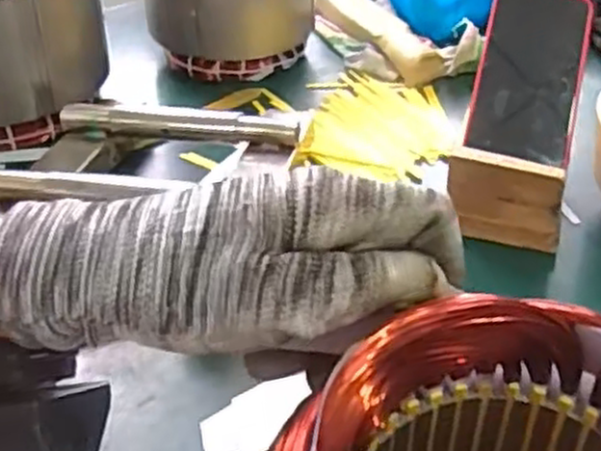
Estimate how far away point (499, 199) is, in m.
0.508
